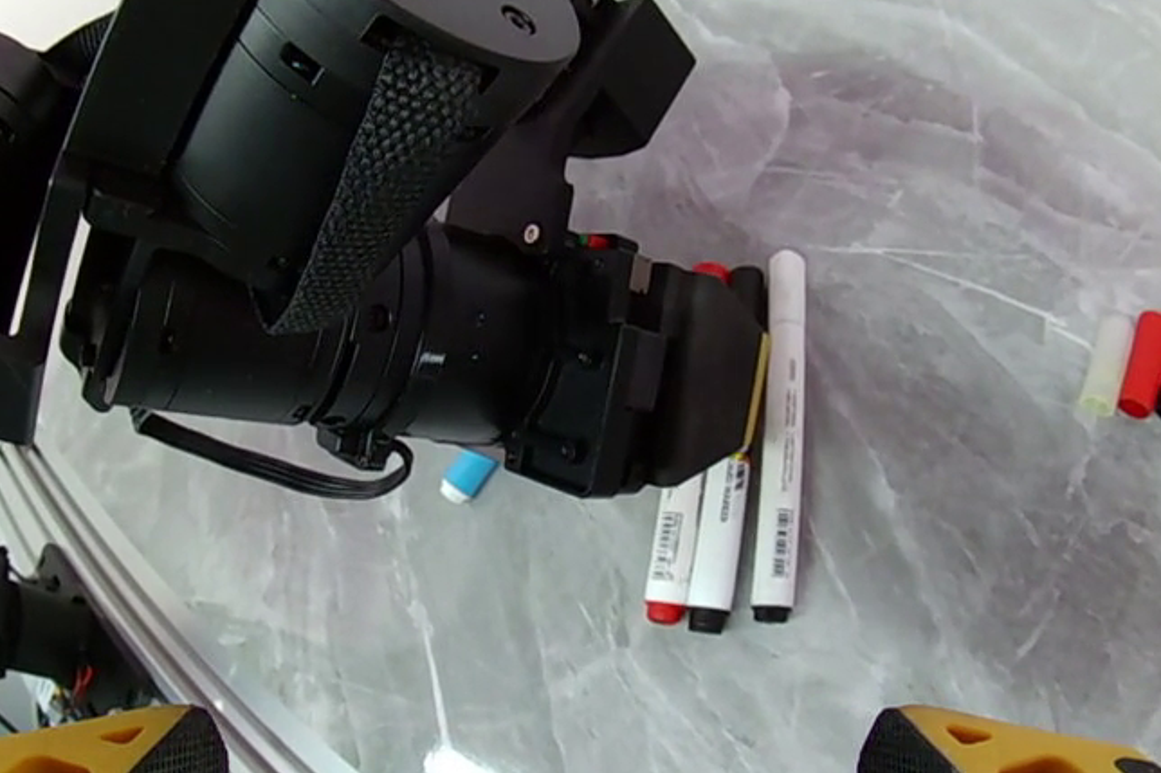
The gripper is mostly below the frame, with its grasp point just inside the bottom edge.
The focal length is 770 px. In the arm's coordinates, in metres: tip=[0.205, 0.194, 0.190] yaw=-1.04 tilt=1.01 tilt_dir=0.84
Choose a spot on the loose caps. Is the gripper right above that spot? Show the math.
Loose caps: at (1154, 368)
Spot straight below the gripper: (784, 730)
Gap right in the image ≈ 0.163 m
Gap up in the image ≈ 0.098 m
Image right, in the arm's axes = (cos(yaw), sin(yaw)) = (cos(-1.04), sin(-1.04)) = (0.506, -0.862)
Image up, in the arm's axes = (-sin(yaw), cos(yaw)) = (0.862, 0.506)
Move = gap right * image right + gap up * image up = 0.163 * (0.506, -0.862) + 0.098 * (0.862, 0.506) = (0.167, -0.091) m
Target = tip + move = (0.205, 0.194) + (0.167, -0.091) = (0.372, 0.103) m
Distance to move = sqrt(0.167^2 + (-0.091)^2) = 0.190 m
Lined up (within 0.02 m)? 0.190 >= 0.02, so no
